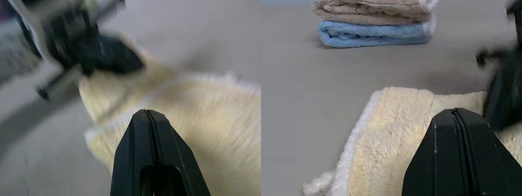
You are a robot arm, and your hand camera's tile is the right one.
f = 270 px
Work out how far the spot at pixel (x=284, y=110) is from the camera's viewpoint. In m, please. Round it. 0.25 m
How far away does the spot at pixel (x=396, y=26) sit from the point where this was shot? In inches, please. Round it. 14 in
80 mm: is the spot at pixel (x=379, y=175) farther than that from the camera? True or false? true
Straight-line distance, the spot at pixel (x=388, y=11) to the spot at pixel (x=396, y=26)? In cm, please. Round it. 2 cm
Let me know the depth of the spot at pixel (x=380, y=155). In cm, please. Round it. 16 cm
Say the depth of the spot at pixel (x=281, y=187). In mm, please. 176 mm
